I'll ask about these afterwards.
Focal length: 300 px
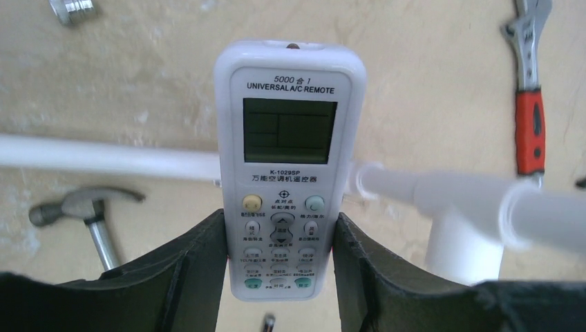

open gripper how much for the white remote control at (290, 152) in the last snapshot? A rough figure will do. 47 millimetres
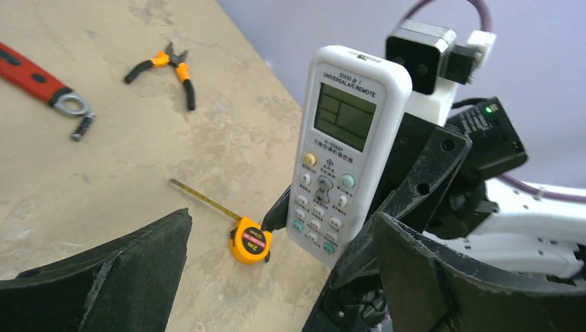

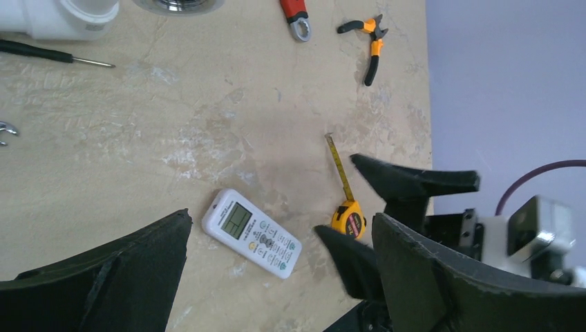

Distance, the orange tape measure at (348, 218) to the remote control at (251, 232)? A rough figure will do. 176 millimetres
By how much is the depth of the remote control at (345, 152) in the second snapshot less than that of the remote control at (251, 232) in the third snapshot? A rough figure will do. 161 millimetres
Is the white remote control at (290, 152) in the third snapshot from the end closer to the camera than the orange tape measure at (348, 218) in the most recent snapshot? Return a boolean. True
